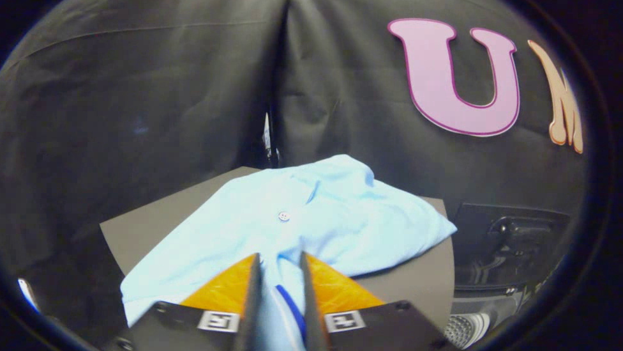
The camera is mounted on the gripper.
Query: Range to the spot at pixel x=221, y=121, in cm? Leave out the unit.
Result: 35.7
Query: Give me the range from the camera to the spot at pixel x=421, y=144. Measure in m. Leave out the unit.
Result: 0.419
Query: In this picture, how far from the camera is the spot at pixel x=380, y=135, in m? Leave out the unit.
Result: 0.460
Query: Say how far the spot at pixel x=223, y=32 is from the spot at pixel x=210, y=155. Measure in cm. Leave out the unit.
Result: 28.4
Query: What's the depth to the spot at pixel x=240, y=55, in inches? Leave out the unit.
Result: 12.9
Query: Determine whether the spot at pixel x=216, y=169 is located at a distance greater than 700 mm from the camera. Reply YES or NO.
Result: NO
